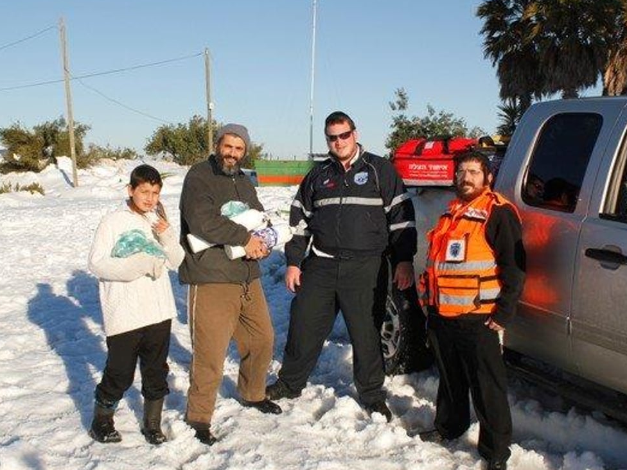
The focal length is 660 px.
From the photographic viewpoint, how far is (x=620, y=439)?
351 centimetres

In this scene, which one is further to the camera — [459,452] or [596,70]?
[596,70]

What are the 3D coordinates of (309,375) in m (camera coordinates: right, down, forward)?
(-0.03, 1.01, 4.70)

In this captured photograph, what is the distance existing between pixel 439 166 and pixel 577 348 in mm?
1612

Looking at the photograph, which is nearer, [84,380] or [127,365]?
[127,365]

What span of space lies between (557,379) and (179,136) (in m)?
41.5

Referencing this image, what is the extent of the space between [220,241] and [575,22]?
1694 cm

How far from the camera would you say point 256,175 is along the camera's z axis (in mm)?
23720

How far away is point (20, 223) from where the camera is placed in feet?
41.9

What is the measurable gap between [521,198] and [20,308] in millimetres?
5662

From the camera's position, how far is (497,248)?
10.4 feet

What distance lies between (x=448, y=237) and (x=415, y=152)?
4.79ft

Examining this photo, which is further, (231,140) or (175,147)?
(175,147)

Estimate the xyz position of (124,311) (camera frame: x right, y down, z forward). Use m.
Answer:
(-1.02, 0.41, 3.53)

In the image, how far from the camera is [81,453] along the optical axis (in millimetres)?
3609

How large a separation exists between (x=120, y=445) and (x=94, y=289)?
476 centimetres

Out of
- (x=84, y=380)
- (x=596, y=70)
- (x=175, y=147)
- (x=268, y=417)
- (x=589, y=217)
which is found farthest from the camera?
(x=175, y=147)

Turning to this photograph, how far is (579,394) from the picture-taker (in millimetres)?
3346

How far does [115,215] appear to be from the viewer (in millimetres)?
3563

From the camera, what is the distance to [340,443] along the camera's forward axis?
12.2ft

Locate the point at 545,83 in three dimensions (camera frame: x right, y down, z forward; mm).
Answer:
(6617, -4324, 18842)

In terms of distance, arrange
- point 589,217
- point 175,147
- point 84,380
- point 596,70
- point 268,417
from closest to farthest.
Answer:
1. point 589,217
2. point 268,417
3. point 84,380
4. point 596,70
5. point 175,147

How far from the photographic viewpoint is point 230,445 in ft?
12.0
